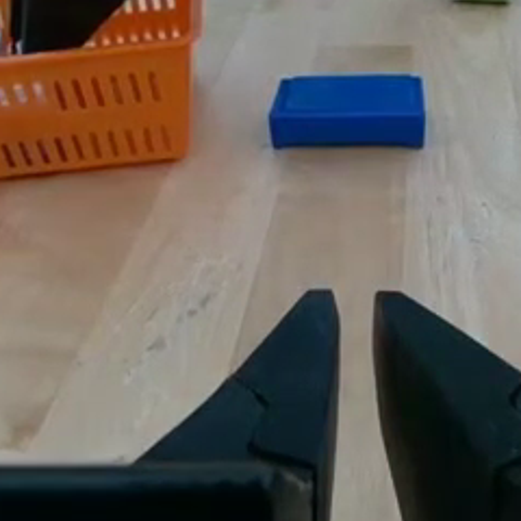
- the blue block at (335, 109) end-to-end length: 0.060 m
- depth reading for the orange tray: 0.262 m
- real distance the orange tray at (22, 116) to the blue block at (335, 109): 0.119 m
